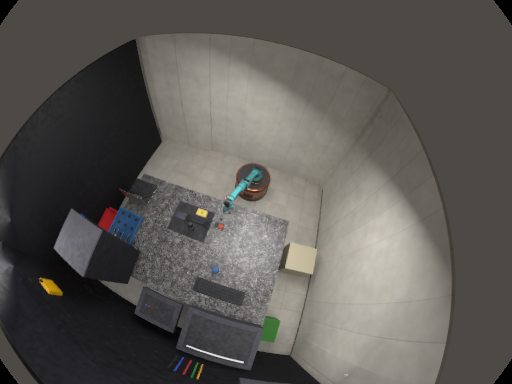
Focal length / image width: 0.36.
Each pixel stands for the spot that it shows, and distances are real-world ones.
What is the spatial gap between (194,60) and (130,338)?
3543 millimetres

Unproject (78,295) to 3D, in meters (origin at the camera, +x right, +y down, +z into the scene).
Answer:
(-2.074, 1.209, 1.175)

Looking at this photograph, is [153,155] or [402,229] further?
[153,155]

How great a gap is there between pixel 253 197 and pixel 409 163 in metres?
2.437

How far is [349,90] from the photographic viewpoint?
1.970 m

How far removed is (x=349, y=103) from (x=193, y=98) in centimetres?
248.6

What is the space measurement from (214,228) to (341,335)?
1971 mm

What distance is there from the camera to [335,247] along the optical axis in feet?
7.711

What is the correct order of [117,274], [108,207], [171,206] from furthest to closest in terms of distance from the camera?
1. [108,207]
2. [171,206]
3. [117,274]

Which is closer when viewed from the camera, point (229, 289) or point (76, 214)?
point (76, 214)

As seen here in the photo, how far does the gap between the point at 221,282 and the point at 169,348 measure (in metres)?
1.027

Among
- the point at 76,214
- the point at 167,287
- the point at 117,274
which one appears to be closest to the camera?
the point at 76,214

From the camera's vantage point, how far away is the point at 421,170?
1.106 m

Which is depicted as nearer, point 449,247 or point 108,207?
point 449,247

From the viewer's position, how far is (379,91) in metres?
1.796

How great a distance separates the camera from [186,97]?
9.078 feet

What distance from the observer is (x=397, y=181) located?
1.426 meters

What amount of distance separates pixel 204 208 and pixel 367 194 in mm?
2091

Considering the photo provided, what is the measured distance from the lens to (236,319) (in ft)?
5.681

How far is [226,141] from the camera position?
3.501 m

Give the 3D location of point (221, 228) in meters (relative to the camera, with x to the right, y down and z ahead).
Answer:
(-0.432, 0.457, 2.249)

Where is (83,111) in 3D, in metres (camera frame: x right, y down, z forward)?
(-2.261, -1.055, 1.486)

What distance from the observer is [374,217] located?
1.677 metres
